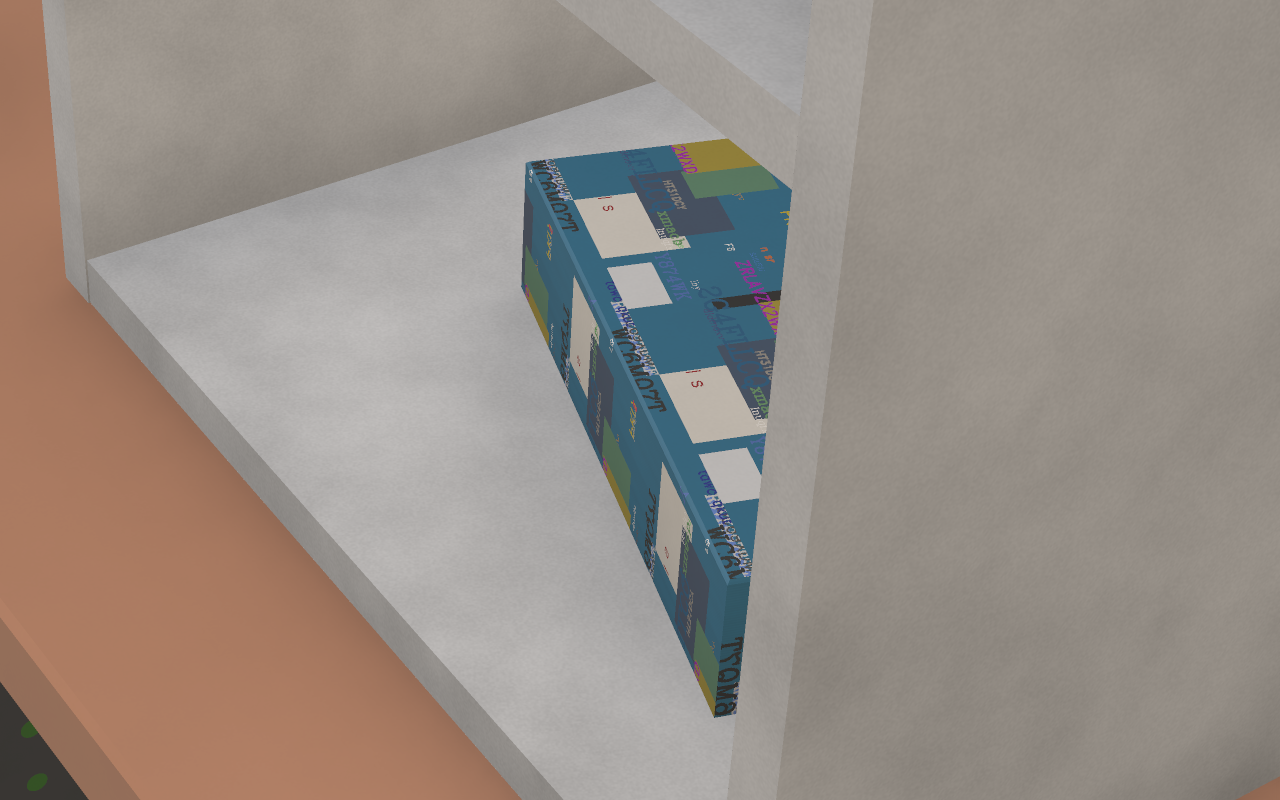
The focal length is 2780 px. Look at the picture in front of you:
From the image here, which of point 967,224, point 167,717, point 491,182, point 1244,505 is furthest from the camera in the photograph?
point 491,182

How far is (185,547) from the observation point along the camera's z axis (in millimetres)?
637

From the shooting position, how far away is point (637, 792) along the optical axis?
562mm

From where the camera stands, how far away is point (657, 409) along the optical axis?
0.599m

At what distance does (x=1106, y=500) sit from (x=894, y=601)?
4.8 centimetres

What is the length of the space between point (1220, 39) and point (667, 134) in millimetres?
330

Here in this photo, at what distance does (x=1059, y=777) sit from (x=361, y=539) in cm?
16.9

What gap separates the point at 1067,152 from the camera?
43.1cm

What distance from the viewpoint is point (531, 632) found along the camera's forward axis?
1.961 ft

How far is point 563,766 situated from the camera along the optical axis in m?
0.567

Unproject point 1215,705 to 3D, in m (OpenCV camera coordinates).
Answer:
(0.116, 0.061, 0.560)

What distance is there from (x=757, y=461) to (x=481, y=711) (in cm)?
7.8

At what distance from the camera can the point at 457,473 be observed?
638 millimetres

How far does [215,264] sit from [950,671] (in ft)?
0.895

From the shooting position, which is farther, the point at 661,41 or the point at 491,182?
the point at 491,182

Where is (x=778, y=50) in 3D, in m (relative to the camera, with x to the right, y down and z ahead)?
(0.021, -0.054, 0.426)

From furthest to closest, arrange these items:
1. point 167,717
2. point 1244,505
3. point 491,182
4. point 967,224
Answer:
1. point 491,182
2. point 167,717
3. point 1244,505
4. point 967,224

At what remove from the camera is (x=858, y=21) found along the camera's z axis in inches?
15.39

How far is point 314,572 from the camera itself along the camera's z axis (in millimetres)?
633

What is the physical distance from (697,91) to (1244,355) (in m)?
0.122

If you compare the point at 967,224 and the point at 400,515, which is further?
the point at 400,515

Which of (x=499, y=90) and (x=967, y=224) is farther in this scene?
(x=499, y=90)

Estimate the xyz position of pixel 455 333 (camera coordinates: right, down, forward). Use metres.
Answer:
(-0.045, -0.016, 0.681)
